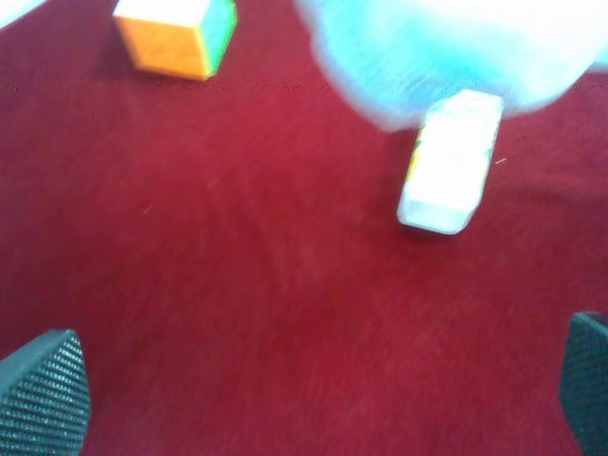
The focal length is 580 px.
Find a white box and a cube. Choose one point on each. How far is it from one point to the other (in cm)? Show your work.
White box: at (446, 166), depth ≈ 35.4 cm
Cube: at (176, 33), depth ≈ 40.7 cm
Gap across the image ≈ 20.2 cm
Depth gap = 40.7 − 35.4 = 5.3 cm
Total distance = √(gap across the image² + depth gap²) = √(20.2² + 5.3²) = 20.9 cm
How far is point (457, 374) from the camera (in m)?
0.341
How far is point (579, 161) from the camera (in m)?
0.403
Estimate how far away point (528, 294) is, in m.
0.361
